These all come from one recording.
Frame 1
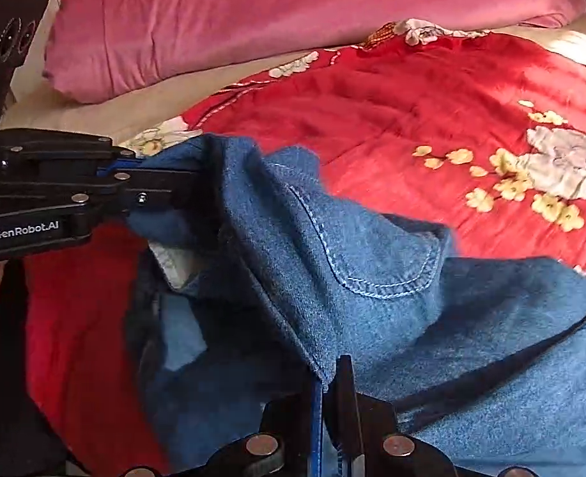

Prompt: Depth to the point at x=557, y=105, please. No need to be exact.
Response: 0.36 metres

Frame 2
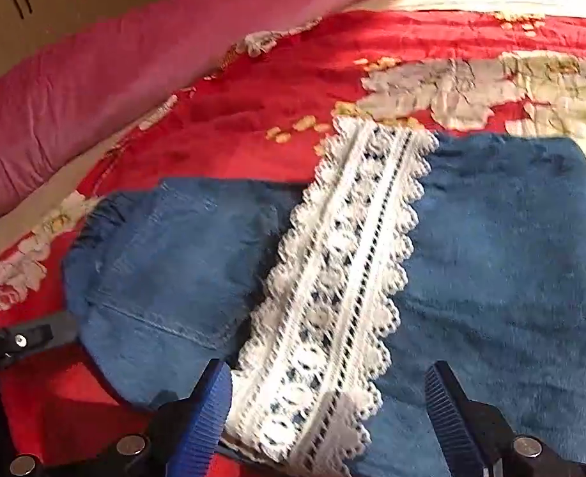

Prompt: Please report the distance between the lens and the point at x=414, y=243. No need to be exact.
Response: 0.19 metres

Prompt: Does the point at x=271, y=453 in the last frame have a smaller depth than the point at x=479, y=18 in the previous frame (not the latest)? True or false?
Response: True

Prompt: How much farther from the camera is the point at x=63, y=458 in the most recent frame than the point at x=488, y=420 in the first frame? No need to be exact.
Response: 0.08 metres

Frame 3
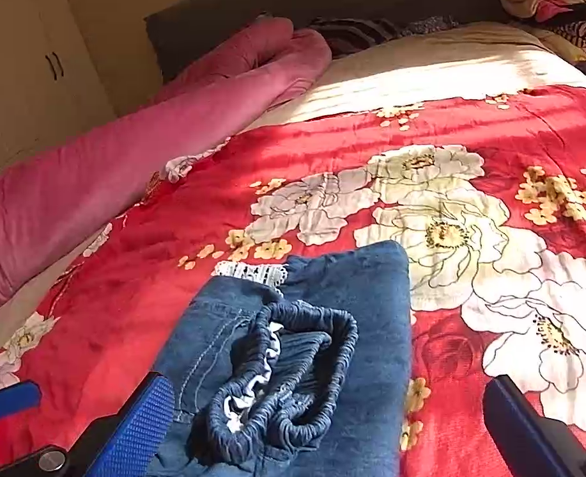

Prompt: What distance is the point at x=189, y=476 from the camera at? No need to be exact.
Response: 0.19 metres

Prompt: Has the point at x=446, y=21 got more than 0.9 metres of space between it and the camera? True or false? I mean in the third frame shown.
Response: True

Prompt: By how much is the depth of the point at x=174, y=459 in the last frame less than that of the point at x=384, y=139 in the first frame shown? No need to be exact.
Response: 0.14 metres

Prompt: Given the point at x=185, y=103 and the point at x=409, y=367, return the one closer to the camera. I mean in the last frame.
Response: The point at x=409, y=367

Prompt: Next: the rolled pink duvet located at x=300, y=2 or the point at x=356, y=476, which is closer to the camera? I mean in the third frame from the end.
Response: The point at x=356, y=476

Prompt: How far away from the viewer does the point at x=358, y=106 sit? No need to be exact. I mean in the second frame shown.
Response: 0.36 metres

